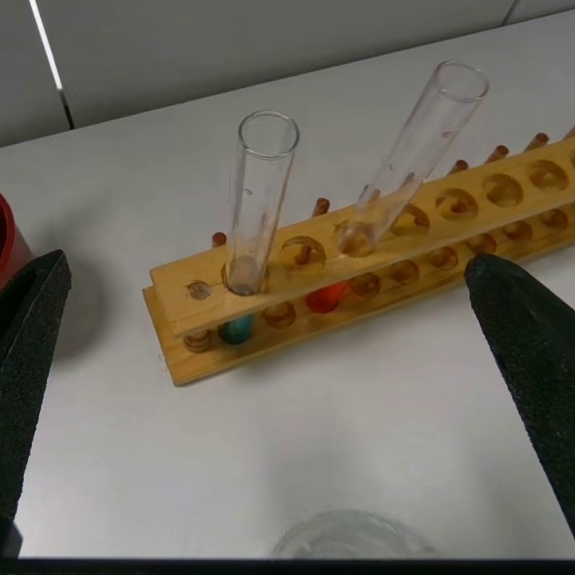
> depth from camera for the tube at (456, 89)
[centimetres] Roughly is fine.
Relative to the camera, the tube at (456, 89) sits at a depth of 16 centimetres.
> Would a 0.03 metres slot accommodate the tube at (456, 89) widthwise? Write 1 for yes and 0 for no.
1
